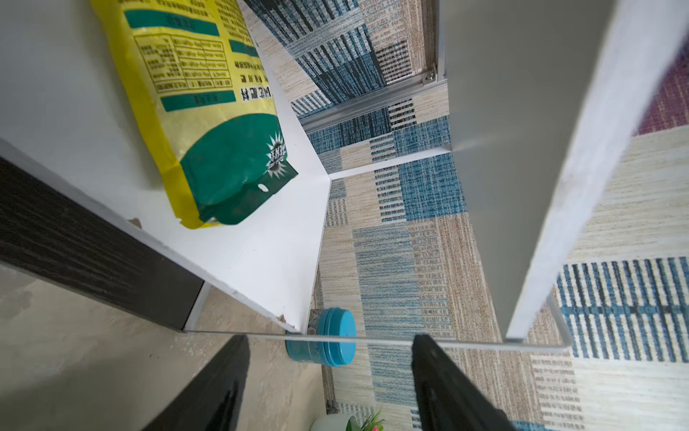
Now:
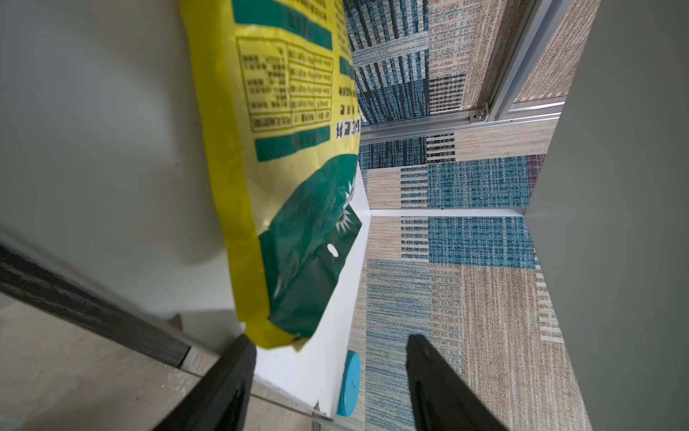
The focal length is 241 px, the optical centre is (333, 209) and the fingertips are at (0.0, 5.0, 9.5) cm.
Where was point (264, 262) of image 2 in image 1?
[187, 178]
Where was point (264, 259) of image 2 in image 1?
[186, 176]
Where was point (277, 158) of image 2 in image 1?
[180, 109]
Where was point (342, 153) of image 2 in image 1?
[254, 112]
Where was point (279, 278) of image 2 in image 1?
[200, 191]
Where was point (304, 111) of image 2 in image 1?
[200, 79]
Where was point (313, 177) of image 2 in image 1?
[222, 126]
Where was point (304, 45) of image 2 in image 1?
[187, 34]
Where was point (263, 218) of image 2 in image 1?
[179, 149]
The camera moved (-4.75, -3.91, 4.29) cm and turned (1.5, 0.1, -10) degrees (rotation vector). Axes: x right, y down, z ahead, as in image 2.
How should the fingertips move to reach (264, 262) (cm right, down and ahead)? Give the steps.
Same point in image 1: (187, 178)
Lens distortion: small
Without the rotation = (187, 178) rotated by (-1.5, -0.1, 10) degrees = (194, 160)
Shift in y = 160 − 262 = -102 px
Pixels from centre = 160 − 209 = -49 px
Depth = (focal length × move down − pixels from centre × move ahead) ÷ shift = (241 × (-3.91) − (-49) × 4.29) ÷ (-102) = (-942.31 − (-210.21)) ÷ (-102) = -732.1 ÷ (-102) = 7.2 cm
Right of the camera = (x − centre x) × depth ÷ focal length = (264 − 333) × 7.2 ÷ 241 = -2.1 cm
Down from the camera = (y − centre y) × depth ÷ focal length = (262 − 209) × 7.2 ÷ 241 = 1.6 cm
Offset = (right, down, depth) − fingertips = (-2.1, 1.6, 7.2) − (0.0, 5.0, 9.5) = (-2.1, -3.4, -2.3) cm
Is that point where the fingertips would close? no
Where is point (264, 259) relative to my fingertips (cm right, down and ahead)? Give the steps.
Same point in image 1: (186, 176)
Lens distortion: small
Without the rotation = (186, 176) rotated by (-1.5, -0.1, 10) degrees = (193, 157)
Shift in y = 157 − 259 = -102 px
Pixels from centre = 157 − 209 = -52 px
Depth = (focal length × move down − pixels from centre × move ahead) ÷ shift = (241 × (-3.91) − (-52) × 4.29) ÷ (-102) = (-942.31 − (-223.08)) ÷ (-102) = -719.23 ÷ (-102) = 7.1 cm
Right of the camera = (x − centre x) × depth ÷ focal length = (264 − 333) × 7.1 ÷ 241 = -2.0 cm
Down from the camera = (y − centre y) × depth ÷ focal length = (259 − 209) × 7.1 ÷ 241 = 1.5 cm
Offset = (right, down, depth) − fingertips = (-2.0, 1.5, 7.1) − (0.0, 5.0, 9.5) = (-2.0, -3.5, -2.4) cm
Is that point where the fingertips would close? no
